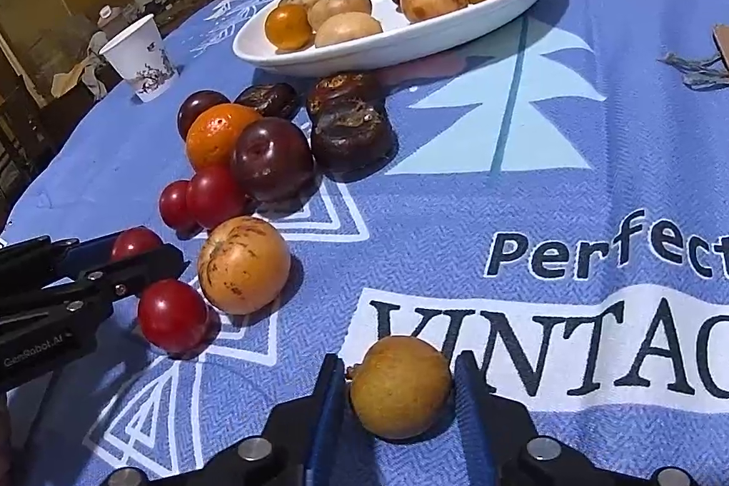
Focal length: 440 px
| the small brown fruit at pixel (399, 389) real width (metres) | 0.025 |
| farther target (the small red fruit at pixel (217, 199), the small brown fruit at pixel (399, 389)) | small red fruit |
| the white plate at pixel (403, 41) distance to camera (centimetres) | 21.3 |
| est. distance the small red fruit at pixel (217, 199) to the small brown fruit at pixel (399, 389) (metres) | 0.136 |
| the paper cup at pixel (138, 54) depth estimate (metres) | 0.368 |
